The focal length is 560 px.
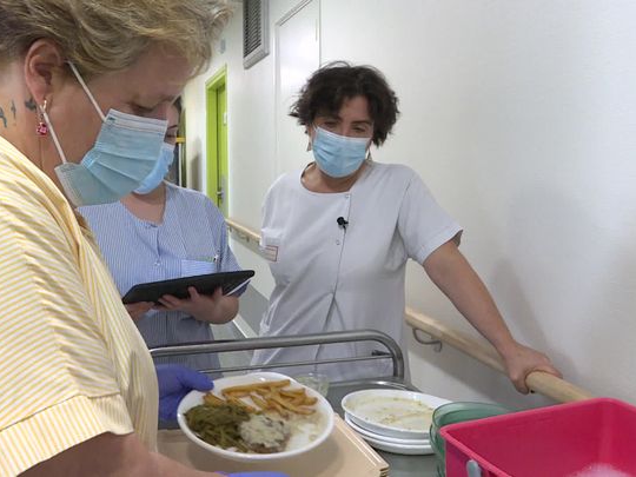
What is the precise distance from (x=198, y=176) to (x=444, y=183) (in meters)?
5.55

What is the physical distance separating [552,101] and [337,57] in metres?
1.58

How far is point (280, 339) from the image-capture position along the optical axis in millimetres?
1359

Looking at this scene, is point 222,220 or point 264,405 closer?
point 264,405

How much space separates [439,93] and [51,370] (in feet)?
5.60

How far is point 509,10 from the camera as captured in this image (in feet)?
5.16

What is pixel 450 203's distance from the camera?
1.91 meters

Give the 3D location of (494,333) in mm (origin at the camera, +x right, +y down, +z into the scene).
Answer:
(445, 242, 1454)

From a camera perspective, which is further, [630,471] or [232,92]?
[232,92]

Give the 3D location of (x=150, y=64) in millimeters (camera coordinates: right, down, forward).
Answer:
(-211, -219, 691)

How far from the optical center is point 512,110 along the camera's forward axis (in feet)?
5.16

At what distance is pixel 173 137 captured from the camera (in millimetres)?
1612

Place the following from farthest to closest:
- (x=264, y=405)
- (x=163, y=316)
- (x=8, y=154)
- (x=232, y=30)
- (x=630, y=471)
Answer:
(x=232, y=30), (x=163, y=316), (x=264, y=405), (x=630, y=471), (x=8, y=154)

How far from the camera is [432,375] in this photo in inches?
81.0

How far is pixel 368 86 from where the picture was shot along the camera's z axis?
5.65 ft

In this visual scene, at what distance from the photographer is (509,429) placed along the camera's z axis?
853 millimetres

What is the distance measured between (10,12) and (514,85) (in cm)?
131

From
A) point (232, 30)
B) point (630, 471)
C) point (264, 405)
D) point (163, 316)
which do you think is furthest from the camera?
point (232, 30)

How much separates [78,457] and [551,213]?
1269 mm

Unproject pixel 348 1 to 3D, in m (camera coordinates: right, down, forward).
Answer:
(0.14, -1.11, 2.63)

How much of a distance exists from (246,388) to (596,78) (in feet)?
3.36

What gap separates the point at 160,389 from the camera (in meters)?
1.08

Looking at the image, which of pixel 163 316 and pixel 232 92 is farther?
pixel 232 92
